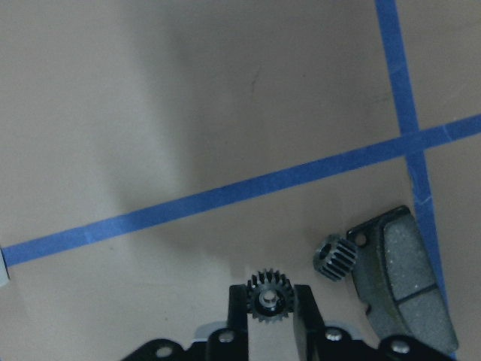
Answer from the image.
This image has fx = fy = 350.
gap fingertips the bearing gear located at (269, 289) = 0.6 in
